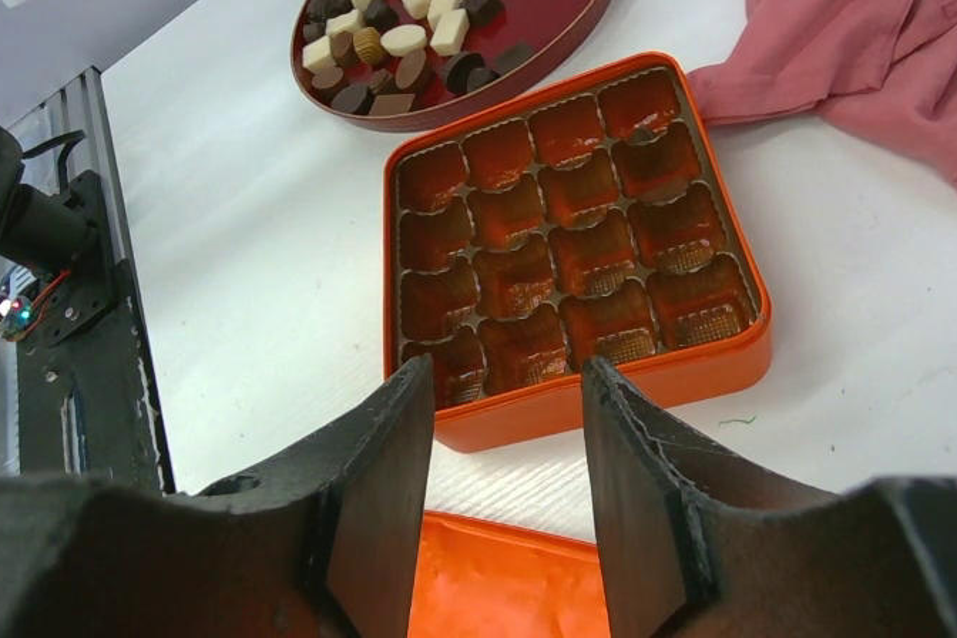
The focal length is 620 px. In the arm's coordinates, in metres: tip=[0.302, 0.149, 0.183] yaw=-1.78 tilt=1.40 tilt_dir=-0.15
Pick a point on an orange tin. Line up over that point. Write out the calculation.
Orange tin: at (567, 252)
Spot straight below the gripper: (629, 501)
Offset right in the image ≈ -0.018 m
Offset up in the image ≈ 0.130 m
Image right, in the arm's axes = (cos(yaw), sin(yaw)) = (cos(-1.78), sin(-1.78)) = (-0.208, -0.978)
Image up, in the arm's axes = (-sin(yaw), cos(yaw)) = (0.978, -0.208)
Move = offset right · image right + offset up · image up = -0.018 · (-0.208, -0.978) + 0.130 · (0.978, -0.208) = (0.131, -0.009) m
Goal = tip + move = (0.302, 0.149) + (0.131, -0.009) = (0.433, 0.140) m
Distance to move = √(0.131² + (-0.009)²) = 0.131 m
Already lined up (within 0.02 m)? 0.131 ≥ 0.02, so no
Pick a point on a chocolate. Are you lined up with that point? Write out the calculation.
Chocolate: at (353, 100)
Spot straight below the gripper: (629, 501)
Offset right in the image ≈ -0.182 m
Offset up in the image ≈ 0.311 m
Image right, in the arm's axes = (cos(yaw), sin(yaw)) = (cos(-1.78), sin(-1.78)) = (-0.208, -0.978)
Image up, in the arm's axes = (-sin(yaw), cos(yaw)) = (0.978, -0.208)
Move = offset right · image right + offset up · image up = -0.182 · (-0.208, -0.978) + 0.311 · (0.978, -0.208) = (0.342, 0.113) m
Goal = tip + move = (0.302, 0.149) + (0.342, 0.113) = (0.644, 0.262) m
Distance to move = √(0.342² + 0.113²) = 0.360 m
Lined up (within 0.02 m)? 0.360 ≥ 0.02, so no
